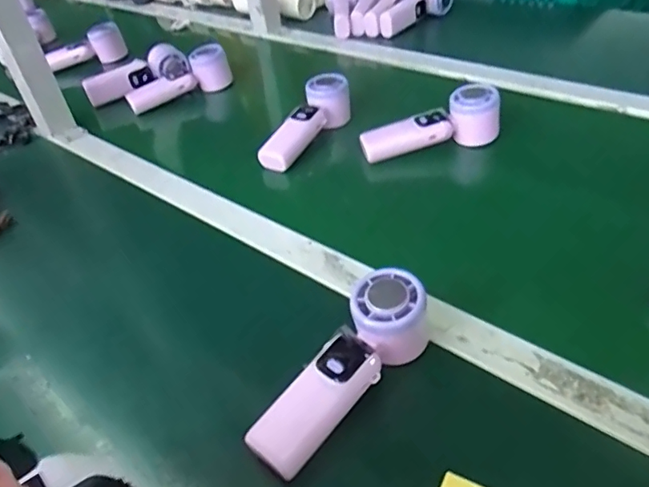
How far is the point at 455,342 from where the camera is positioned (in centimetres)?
42.4

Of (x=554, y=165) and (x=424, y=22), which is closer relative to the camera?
(x=554, y=165)

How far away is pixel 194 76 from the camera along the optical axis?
2.807 ft

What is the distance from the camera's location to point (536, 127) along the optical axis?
650 mm

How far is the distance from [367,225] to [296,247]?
0.152m

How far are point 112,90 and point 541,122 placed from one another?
0.658m

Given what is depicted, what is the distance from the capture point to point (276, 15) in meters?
1.051

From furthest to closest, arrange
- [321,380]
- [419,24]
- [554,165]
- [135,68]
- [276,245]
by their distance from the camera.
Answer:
[419,24]
[135,68]
[554,165]
[276,245]
[321,380]

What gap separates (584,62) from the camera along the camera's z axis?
1.022 meters

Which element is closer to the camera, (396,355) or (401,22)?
(396,355)

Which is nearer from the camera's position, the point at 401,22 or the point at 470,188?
the point at 470,188

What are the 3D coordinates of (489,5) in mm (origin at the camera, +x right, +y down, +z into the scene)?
(317, -457, 1033)

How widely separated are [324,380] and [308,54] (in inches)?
31.52

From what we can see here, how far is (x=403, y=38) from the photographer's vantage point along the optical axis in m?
0.970

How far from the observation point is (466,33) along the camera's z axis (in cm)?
103.4

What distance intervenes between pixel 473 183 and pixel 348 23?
1.502ft

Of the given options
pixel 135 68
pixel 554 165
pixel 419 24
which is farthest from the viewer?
pixel 419 24

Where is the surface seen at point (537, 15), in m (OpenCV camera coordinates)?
(0.406, -0.435, 1.029)

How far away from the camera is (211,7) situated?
121.8 centimetres

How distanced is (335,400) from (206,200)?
0.331m

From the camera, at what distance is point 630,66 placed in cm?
98.5

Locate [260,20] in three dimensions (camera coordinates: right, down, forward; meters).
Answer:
(-0.125, -0.431, 1.041)

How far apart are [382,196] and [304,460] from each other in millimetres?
376
